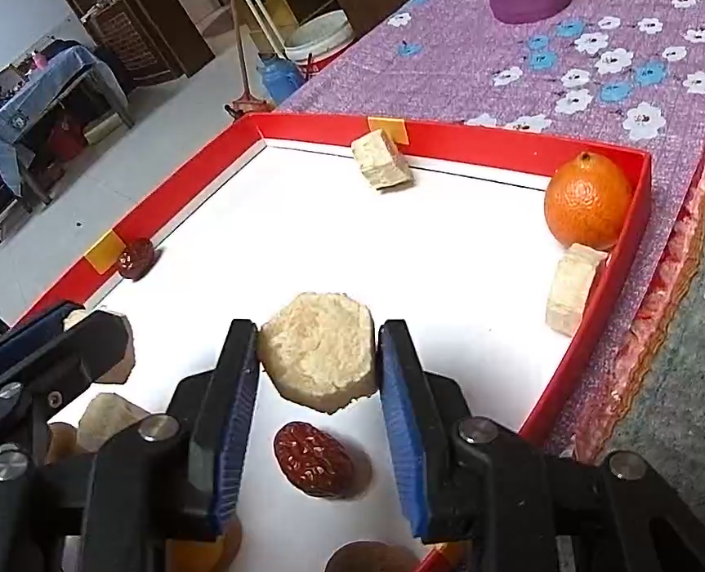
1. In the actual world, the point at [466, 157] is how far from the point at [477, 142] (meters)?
Around 0.012 meters
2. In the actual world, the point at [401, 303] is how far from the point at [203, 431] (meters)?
Around 0.123 meters
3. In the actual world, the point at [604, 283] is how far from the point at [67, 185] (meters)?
Around 3.654 meters
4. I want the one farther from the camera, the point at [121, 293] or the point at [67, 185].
The point at [67, 185]
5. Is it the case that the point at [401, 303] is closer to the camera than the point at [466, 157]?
Yes
